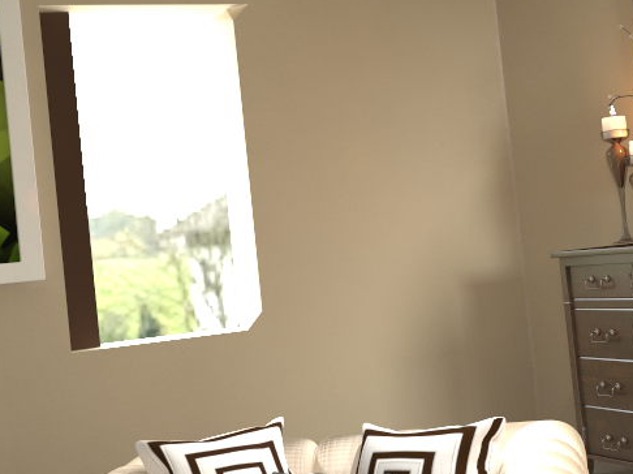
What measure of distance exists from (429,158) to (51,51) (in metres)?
1.67

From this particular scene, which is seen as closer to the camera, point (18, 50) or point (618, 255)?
point (618, 255)

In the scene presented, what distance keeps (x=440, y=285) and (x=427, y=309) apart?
121mm

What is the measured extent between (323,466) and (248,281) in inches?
110

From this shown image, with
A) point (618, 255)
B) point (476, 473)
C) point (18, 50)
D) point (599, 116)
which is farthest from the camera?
point (599, 116)

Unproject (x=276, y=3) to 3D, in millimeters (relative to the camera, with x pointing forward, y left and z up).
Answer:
(4801, 166, 976)

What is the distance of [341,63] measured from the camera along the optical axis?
4908 mm

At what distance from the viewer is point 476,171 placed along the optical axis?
5146mm

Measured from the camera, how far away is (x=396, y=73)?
16.4ft

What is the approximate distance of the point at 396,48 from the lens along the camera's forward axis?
5015mm

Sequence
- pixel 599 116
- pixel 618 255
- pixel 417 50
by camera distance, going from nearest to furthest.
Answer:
pixel 618 255 < pixel 599 116 < pixel 417 50

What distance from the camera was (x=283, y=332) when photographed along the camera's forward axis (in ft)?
15.5

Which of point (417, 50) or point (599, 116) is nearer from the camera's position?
point (599, 116)

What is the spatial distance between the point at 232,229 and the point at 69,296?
0.79 meters

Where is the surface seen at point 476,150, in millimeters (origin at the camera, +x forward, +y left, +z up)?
(5152, -712, 387)

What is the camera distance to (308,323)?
478 cm

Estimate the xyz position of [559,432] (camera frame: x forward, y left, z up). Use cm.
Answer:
(196, -41, -33)

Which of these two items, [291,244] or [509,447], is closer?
[509,447]

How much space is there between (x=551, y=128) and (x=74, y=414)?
7.55 feet

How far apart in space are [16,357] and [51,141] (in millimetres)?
854

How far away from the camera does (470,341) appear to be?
5086 millimetres

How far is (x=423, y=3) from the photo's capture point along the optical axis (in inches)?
200

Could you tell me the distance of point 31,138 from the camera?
14.1 feet
